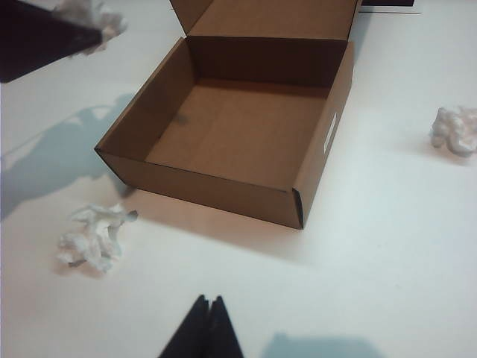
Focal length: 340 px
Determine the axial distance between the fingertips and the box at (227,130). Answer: roughly 296 mm
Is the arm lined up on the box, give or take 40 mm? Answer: no
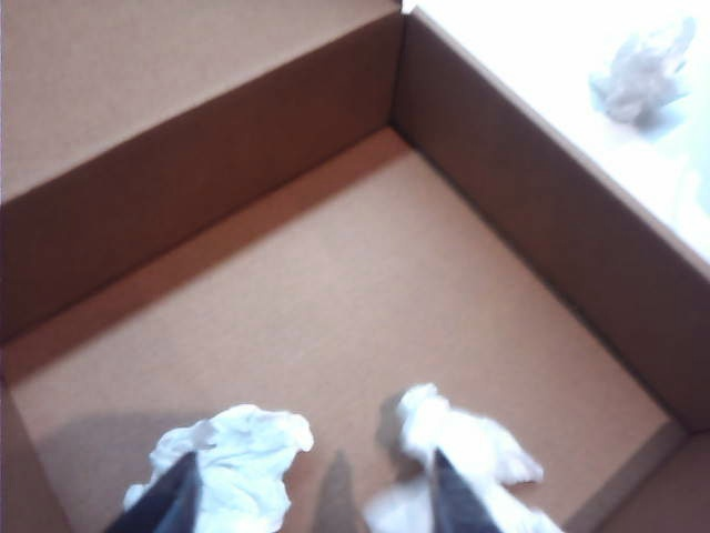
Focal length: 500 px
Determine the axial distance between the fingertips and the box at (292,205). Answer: roughly 142 mm
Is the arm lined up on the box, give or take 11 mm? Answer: no
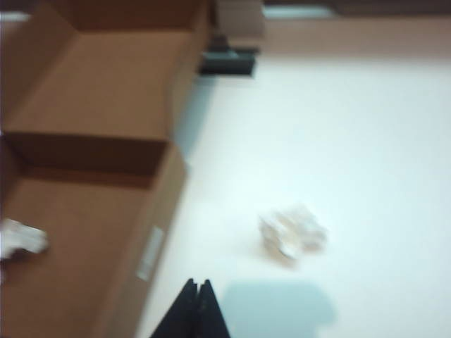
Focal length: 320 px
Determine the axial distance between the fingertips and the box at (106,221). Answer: roughly 181 mm
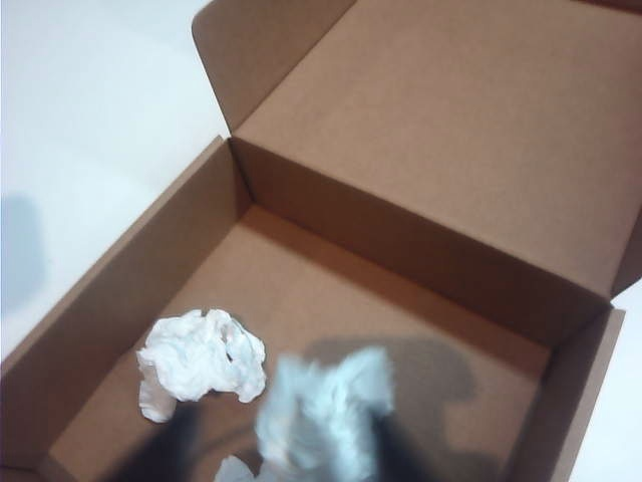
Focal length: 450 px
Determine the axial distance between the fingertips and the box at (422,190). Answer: roughly 130 mm
